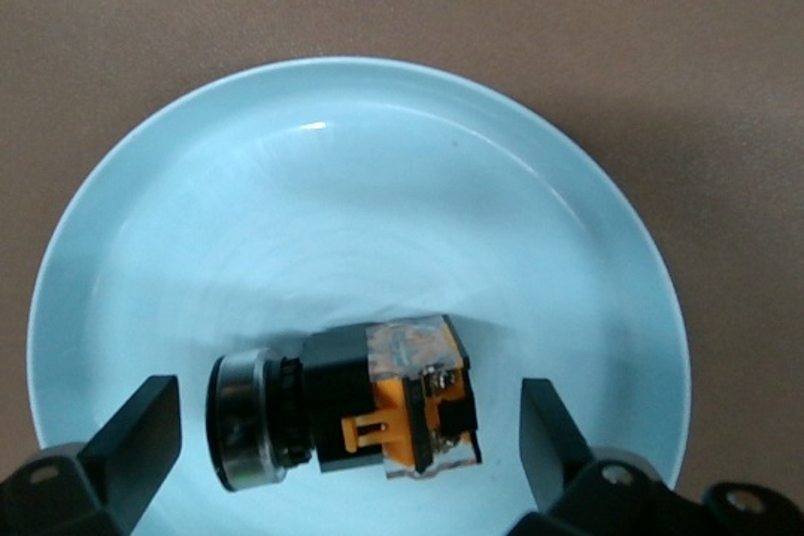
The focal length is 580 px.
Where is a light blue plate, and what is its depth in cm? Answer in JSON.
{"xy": [316, 193], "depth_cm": 16.5}
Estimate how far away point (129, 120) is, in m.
0.173
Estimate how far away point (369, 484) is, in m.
0.178
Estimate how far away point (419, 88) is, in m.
0.151
